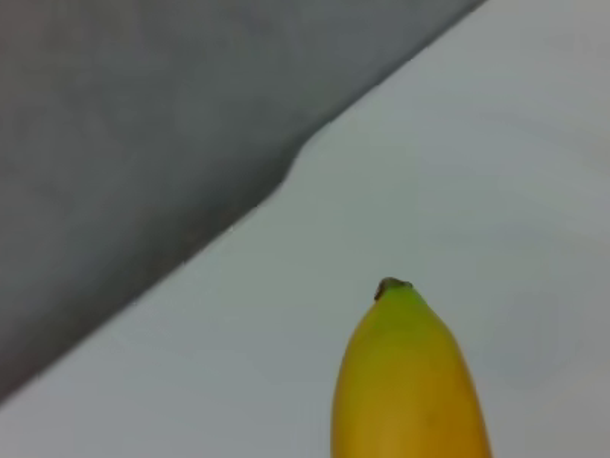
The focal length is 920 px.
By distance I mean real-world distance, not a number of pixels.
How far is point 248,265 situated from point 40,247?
0.124 m

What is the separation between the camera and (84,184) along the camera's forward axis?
0.541 m

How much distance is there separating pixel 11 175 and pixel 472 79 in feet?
0.976

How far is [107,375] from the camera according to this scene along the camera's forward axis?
0.530m

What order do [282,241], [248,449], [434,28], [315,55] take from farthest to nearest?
[434,28]
[315,55]
[282,241]
[248,449]

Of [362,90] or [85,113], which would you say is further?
[362,90]

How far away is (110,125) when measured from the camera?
0.538m

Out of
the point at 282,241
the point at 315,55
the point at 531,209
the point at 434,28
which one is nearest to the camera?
the point at 531,209

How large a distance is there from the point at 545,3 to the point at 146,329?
0.345 m

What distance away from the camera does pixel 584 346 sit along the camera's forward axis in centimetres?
43.0

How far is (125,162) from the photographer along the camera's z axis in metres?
0.554

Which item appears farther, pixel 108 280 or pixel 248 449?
pixel 108 280

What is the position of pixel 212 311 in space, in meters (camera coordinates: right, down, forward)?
(-0.054, 0.048, 0.537)

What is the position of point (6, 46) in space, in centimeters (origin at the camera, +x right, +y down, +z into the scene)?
(-15.8, -9.7, 48.3)

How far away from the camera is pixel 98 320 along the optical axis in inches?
22.91

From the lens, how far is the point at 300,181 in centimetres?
60.0

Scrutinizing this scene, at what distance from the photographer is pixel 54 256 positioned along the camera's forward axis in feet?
1.787

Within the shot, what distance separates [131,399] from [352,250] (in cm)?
15.0

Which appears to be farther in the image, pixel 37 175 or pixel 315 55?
pixel 315 55

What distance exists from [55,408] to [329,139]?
0.817 ft

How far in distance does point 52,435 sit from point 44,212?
0.128 metres

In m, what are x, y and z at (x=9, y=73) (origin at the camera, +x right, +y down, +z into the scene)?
(-0.159, -0.084, 0.490)

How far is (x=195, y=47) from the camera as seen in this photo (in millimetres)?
558
